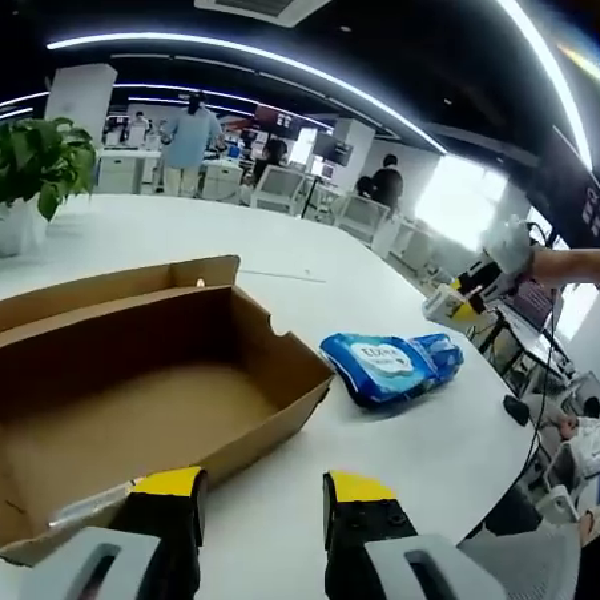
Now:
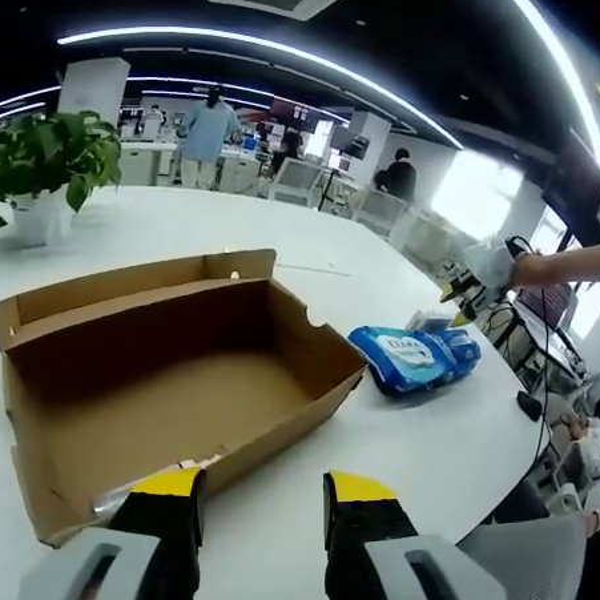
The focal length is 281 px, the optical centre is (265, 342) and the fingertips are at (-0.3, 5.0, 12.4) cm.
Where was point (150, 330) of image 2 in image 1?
[109, 340]
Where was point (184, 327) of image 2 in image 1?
[144, 337]
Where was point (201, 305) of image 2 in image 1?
[164, 314]
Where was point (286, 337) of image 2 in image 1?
[249, 346]
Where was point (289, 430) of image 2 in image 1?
[253, 442]
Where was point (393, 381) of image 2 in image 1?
[367, 391]
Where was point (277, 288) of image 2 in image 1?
[239, 295]
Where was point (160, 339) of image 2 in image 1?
[120, 350]
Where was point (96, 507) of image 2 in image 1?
[51, 521]
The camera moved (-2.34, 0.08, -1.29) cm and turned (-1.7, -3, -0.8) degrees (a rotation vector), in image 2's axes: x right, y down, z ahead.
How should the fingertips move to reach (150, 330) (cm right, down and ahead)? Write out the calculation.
In image 1: (109, 340)
Lens distortion: too large to triangulate
Depth ≈ 25.5 cm
Right of the camera ≈ -11.0 cm
Down from the camera ≈ -1.2 cm
Offset = (right, down, depth) - fingertips = (-11.0, -1.2, 25.5) - (-0.3, 5.0, 12.4) = (-10.7, -6.2, 13.1) cm
Is that point where the fingertips would close? no
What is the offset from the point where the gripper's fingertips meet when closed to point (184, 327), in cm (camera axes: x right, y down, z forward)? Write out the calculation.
In image 1: (144, 337)
Lens distortion: too large to triangulate
Depth ≈ 28.4 cm
Right of the camera ≈ -8.4 cm
Down from the camera ≈ -1.5 cm
Offset = (right, down, depth) - fingertips = (-8.4, -1.5, 28.4) - (-0.3, 5.0, 12.4) = (-8.1, -6.5, 16.0) cm
Is that point where the fingertips would close? no
